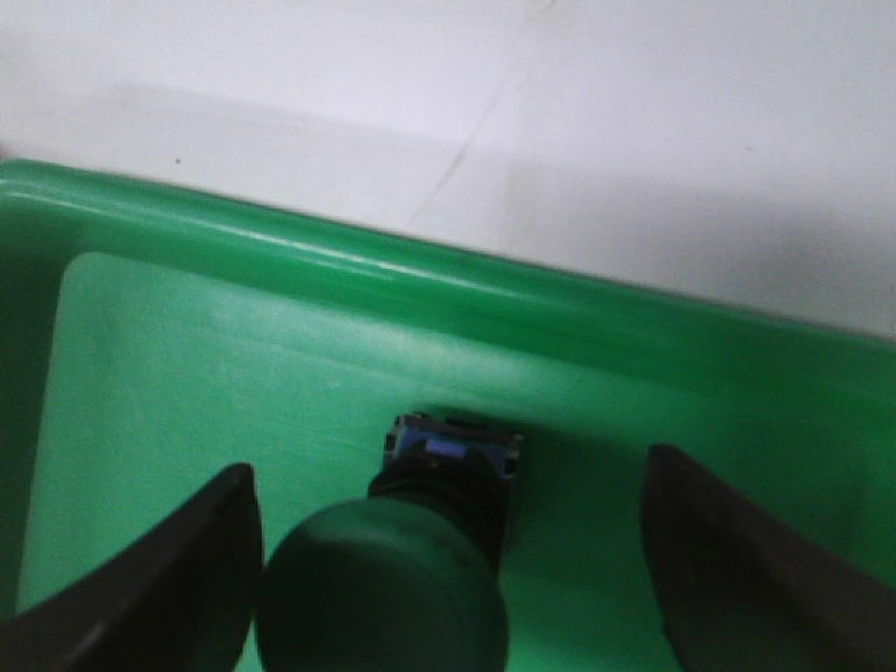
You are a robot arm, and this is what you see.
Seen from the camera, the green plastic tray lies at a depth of 7.5 in.
